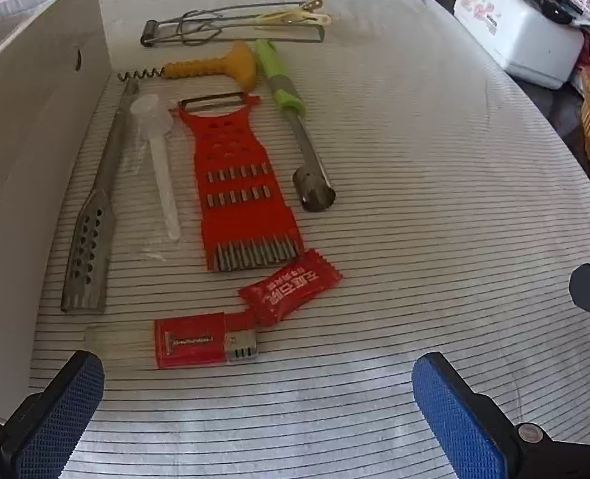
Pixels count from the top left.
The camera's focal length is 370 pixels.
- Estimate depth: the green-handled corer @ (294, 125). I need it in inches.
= 9.4
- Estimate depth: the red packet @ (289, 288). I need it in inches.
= 7.0
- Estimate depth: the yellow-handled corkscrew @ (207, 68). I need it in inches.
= 11.3
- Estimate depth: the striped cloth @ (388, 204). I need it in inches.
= 8.9
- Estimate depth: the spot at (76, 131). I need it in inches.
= 8.5
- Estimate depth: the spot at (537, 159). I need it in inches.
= 11.0
